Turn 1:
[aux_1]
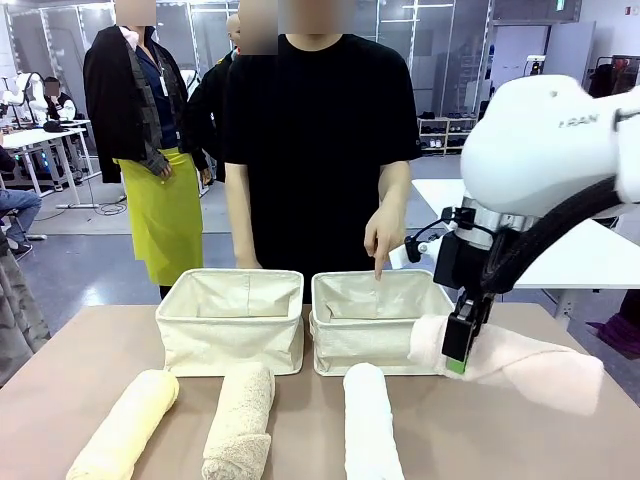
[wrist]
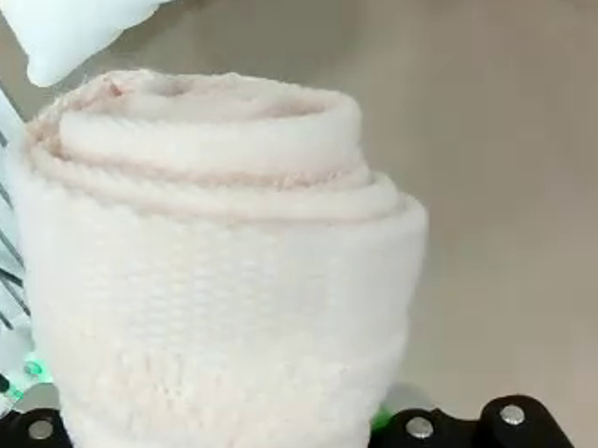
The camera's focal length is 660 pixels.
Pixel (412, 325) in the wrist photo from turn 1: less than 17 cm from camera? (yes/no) no
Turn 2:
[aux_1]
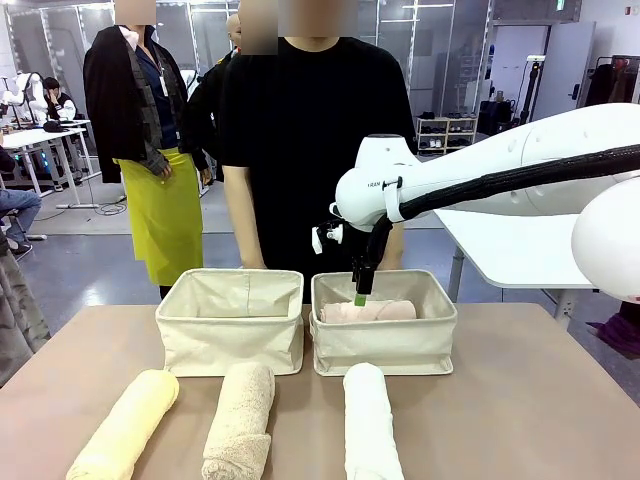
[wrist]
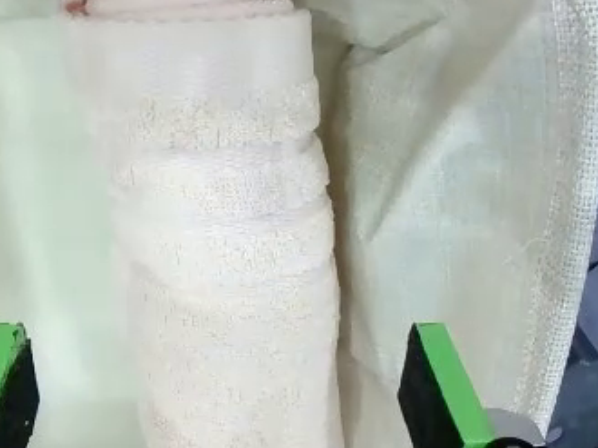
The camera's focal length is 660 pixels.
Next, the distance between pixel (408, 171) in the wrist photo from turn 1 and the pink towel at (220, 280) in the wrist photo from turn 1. 26 cm
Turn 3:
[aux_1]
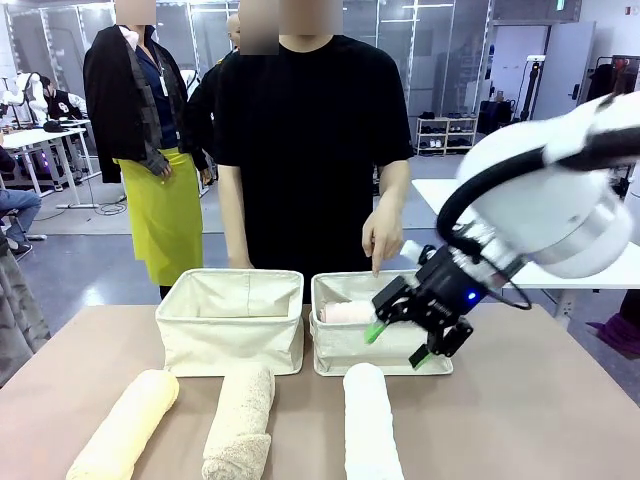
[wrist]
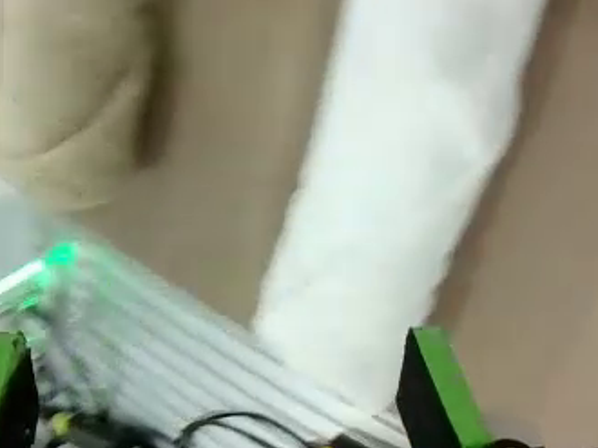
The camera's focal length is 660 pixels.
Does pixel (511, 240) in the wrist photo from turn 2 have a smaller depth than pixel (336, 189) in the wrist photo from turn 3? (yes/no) yes
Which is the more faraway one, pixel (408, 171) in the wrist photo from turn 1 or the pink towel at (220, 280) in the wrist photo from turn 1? pixel (408, 171) in the wrist photo from turn 1
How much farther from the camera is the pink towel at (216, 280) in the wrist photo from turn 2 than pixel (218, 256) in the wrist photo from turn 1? 10 cm
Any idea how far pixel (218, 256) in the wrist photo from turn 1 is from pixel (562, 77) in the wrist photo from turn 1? 28 cm
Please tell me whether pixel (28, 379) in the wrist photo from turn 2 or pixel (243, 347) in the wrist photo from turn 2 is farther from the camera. pixel (243, 347) in the wrist photo from turn 2
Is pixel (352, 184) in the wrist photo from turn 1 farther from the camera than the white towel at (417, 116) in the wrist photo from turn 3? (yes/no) no
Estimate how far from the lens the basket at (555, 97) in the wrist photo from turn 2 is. 14 cm
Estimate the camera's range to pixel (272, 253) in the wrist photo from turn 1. 8 cm
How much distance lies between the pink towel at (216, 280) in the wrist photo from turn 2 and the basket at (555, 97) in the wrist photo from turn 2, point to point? 10 cm
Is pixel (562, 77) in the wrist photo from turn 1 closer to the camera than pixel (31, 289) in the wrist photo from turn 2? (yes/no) no
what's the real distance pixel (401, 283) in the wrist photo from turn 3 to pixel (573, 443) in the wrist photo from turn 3 14 cm
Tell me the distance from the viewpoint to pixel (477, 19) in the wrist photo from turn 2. 16 cm
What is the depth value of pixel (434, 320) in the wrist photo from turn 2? 20 cm
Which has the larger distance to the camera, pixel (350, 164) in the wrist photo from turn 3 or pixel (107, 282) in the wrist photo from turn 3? pixel (107, 282) in the wrist photo from turn 3
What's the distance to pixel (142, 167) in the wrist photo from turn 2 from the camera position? 16 cm
